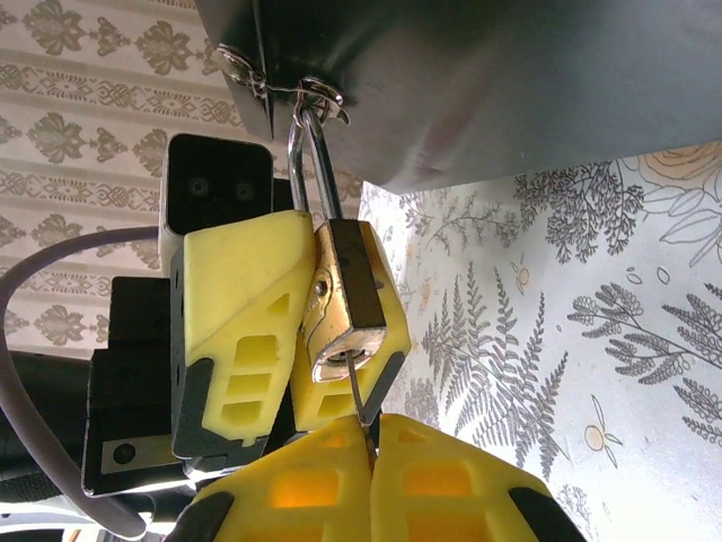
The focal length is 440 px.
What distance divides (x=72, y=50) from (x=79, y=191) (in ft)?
0.62

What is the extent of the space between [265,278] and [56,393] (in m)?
0.15

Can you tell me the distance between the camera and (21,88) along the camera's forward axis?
0.59m

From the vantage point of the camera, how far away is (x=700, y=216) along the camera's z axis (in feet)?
0.38

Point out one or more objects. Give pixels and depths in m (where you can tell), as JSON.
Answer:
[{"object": "key", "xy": [358, 395]}, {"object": "floral table", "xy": [587, 294], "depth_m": 0.155}, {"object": "padlock", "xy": [353, 298], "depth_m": 0.086}]

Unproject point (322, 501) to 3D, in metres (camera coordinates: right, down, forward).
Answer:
(-0.007, 0.037, 0.071)

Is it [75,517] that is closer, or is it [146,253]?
[75,517]

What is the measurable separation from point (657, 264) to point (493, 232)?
0.10 meters

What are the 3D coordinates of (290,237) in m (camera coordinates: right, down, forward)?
(-0.016, -0.007, 0.095)

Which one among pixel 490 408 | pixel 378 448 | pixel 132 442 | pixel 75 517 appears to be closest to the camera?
pixel 378 448

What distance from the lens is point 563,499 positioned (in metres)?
0.15

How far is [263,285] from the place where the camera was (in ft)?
0.30

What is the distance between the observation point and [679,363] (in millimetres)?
117

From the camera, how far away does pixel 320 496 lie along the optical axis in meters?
0.07

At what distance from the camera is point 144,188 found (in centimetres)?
64.7

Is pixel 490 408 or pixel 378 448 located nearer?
pixel 378 448

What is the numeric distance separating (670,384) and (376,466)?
96 mm

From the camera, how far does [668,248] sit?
0.408ft
